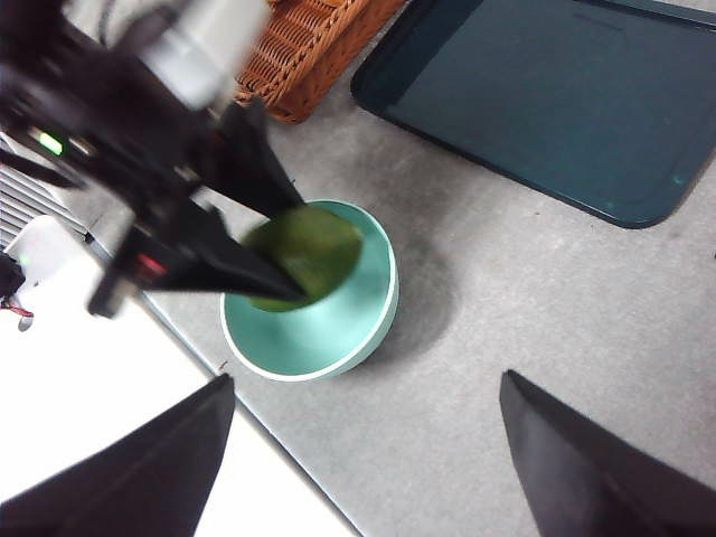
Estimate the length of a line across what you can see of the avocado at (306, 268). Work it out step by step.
Real span: about 5.1 cm
Edges: (280, 216), (321, 298)
Apparent span = sqrt((321 - 280)^2 + (298 - 216)^2) = 92 px
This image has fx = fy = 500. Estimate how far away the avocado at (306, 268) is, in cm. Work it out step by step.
Distance from the camera = focal length * real span / apparent span = 500 * 5.1 / 92 = 27.7 cm
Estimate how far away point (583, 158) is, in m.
0.336
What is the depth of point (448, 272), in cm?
34.3
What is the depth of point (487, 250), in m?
0.339
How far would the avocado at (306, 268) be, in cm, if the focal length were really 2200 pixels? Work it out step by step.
Distance from the camera = focal length * real span / apparent span = 2200 * 5.1 / 92 = 122.0 cm
